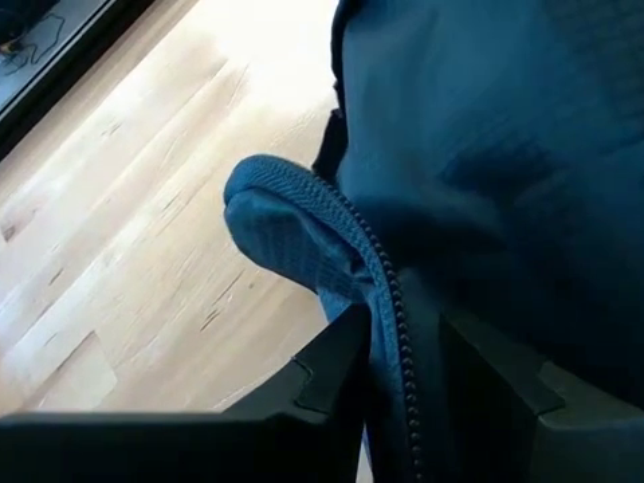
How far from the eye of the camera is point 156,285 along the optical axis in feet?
0.881

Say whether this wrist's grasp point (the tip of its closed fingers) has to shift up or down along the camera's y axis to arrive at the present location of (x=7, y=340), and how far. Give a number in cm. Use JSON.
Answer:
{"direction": "down", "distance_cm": 4.6}

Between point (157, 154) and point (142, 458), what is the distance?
30.9cm

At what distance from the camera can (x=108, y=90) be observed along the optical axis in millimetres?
383

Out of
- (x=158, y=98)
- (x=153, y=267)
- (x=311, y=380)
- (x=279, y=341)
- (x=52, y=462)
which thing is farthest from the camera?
(x=158, y=98)

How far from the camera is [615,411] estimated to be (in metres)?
0.054

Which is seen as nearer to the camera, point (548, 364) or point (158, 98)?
point (548, 364)

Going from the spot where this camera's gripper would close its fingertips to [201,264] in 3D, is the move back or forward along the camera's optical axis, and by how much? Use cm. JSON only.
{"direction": "forward", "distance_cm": 15.1}

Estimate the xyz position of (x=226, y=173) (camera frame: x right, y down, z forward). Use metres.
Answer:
(-0.059, -0.042, 0.280)

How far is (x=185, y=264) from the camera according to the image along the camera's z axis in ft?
0.867

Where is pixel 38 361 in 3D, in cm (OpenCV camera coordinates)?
(-17.7, 7.6, 28.9)

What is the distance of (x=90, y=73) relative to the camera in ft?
1.338

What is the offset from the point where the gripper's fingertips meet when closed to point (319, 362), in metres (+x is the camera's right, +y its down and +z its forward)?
(-0.021, 0.000, -0.037)

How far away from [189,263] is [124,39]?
260mm

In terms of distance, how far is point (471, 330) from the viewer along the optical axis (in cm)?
8.4

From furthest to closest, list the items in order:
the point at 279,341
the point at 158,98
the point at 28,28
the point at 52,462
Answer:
the point at 28,28, the point at 158,98, the point at 279,341, the point at 52,462

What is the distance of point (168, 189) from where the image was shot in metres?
0.298

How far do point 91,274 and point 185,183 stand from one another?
86 mm

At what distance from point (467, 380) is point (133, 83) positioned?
373 mm

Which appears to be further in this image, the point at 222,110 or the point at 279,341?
the point at 222,110

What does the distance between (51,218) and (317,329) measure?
24.9cm

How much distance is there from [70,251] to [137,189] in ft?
0.211

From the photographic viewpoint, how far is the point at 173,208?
0.289m

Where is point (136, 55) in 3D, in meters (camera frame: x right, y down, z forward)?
(-0.157, -0.158, 0.386)

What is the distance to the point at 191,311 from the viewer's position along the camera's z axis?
0.249m

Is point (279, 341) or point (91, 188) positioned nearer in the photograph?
point (279, 341)

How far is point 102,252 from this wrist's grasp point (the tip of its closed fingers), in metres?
0.256
